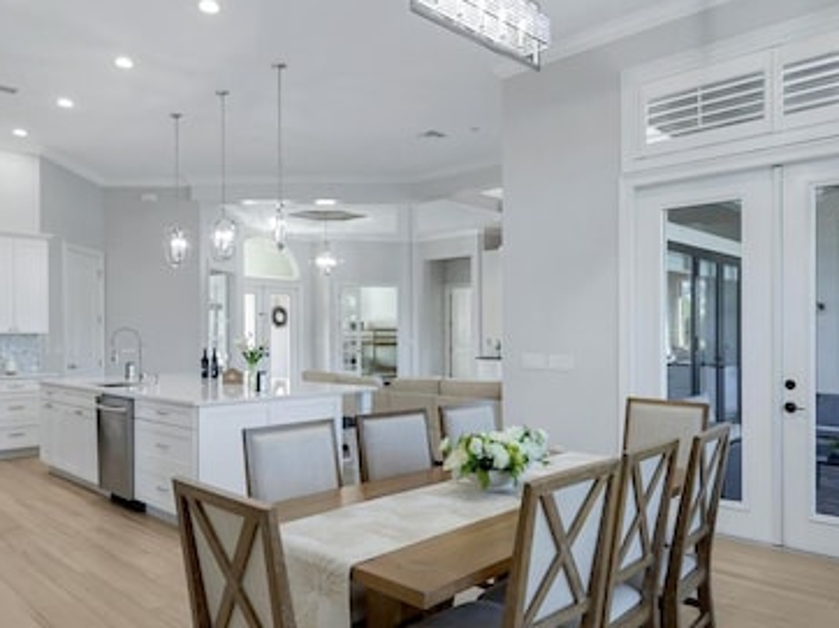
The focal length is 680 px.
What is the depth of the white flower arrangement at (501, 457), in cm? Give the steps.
Endpoints: (442, 466), (549, 450)
Real size ~ 37.1 cm
Apparent size = sqrt((549 - 442)**2 + (466 - 450)**2) = 108 px
Distance from the camera = focal length * real size / apparent size = 680 * 37.1 / 108 = 233.6 cm
